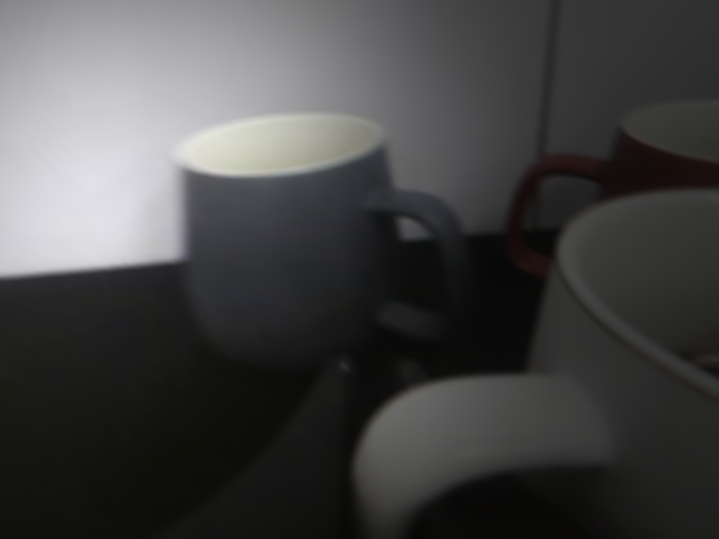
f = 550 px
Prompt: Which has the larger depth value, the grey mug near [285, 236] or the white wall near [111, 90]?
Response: the white wall

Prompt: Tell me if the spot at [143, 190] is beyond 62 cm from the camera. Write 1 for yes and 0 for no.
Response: 0

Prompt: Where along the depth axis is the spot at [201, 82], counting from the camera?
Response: 26.4 cm

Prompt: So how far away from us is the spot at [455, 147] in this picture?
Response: 28.4 cm

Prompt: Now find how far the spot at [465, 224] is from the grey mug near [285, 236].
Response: 14.5 cm

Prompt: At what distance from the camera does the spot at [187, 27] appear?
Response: 25.4 cm

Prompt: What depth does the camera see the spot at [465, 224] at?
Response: 30.3 cm

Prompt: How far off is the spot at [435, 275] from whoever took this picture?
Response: 26.4 cm

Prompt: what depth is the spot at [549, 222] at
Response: 30.4 cm

